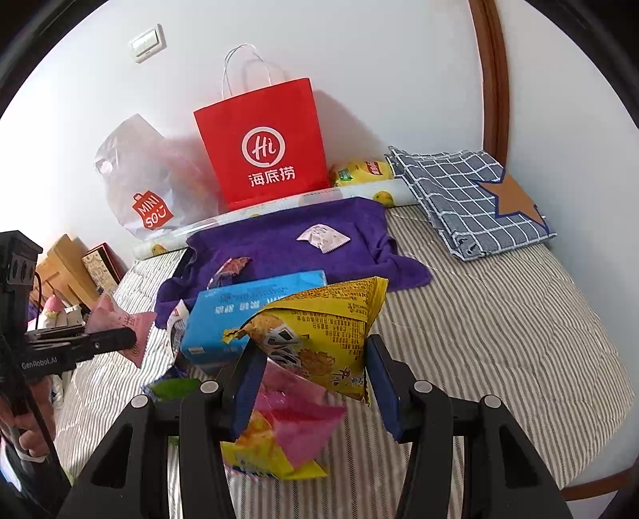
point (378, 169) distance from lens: 50.6 cm
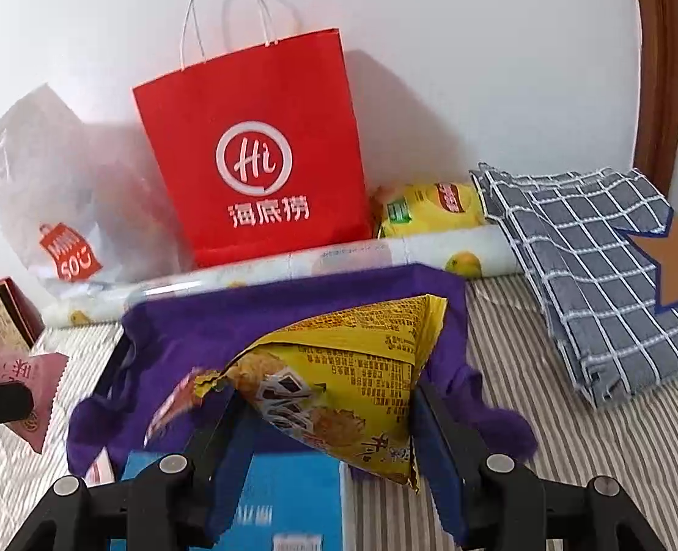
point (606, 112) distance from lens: 42.2 cm
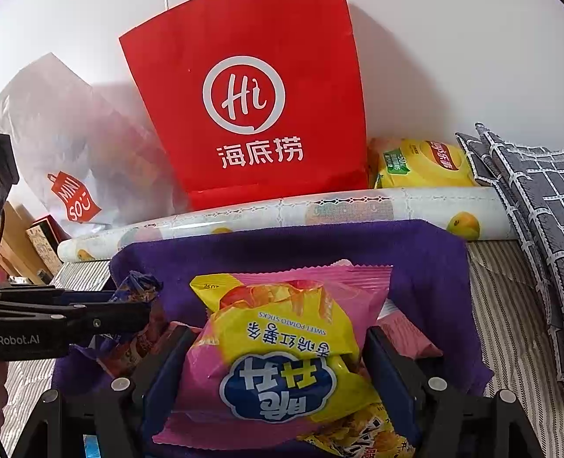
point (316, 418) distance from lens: 8.5 cm
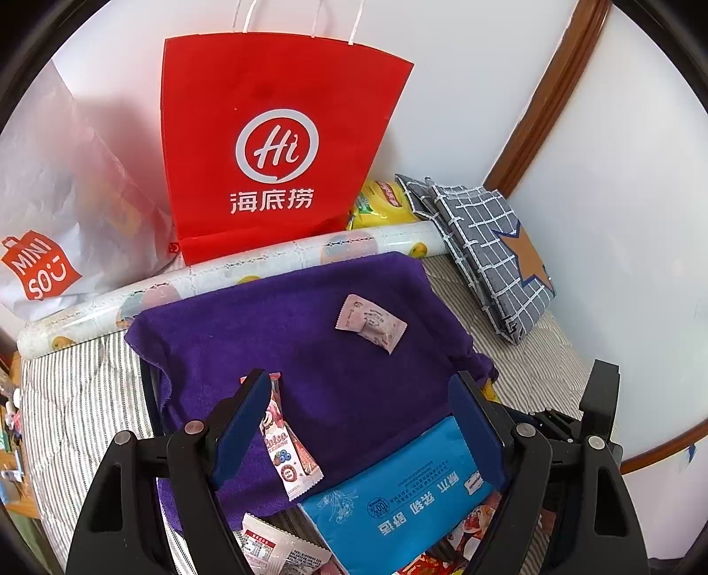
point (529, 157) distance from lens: 50.1 cm
